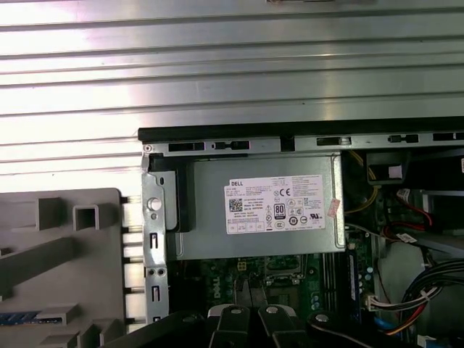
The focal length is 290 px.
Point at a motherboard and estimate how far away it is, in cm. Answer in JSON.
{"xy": [290, 278], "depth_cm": 35.9}
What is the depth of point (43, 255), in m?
0.312
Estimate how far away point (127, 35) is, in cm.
38.7
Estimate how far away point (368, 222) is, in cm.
37.6
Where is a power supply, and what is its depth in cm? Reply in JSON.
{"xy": [254, 210], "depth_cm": 22.4}
